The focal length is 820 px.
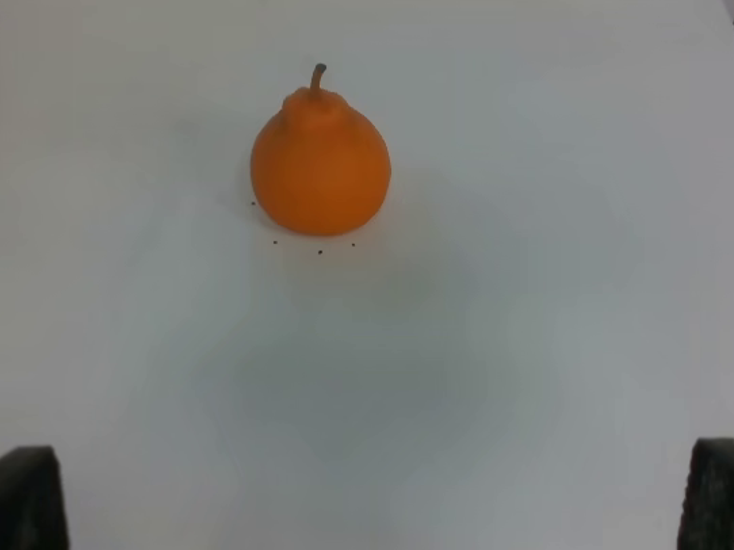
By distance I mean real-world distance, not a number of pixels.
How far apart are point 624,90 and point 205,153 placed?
311mm

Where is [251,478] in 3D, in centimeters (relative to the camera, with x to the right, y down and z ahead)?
(-5.6, 9.8, 39.4)

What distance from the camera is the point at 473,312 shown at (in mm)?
470

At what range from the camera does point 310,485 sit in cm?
39.2

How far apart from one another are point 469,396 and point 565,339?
6.9cm

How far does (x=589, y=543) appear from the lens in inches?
14.87

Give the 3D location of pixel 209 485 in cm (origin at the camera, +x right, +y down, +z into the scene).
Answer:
(-7.5, 10.0, 39.1)

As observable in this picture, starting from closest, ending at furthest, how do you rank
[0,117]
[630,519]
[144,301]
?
[630,519] < [144,301] < [0,117]

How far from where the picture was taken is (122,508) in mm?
381

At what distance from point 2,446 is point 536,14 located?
52.3 centimetres

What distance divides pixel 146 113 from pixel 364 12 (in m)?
0.209

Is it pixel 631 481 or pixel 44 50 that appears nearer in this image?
pixel 631 481

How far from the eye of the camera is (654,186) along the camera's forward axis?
549 mm

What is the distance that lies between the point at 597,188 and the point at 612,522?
237mm

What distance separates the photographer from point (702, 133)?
59.0 cm

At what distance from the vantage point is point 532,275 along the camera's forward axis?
0.491 meters

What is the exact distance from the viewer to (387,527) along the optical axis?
37.9cm

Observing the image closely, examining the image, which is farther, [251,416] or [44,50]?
[44,50]

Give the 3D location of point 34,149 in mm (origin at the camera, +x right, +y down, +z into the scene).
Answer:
(-223, -84, 553)

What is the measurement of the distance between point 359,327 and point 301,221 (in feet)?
0.252

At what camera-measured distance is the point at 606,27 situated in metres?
0.680

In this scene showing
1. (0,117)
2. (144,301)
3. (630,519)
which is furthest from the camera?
(0,117)

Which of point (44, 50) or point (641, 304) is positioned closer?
point (641, 304)
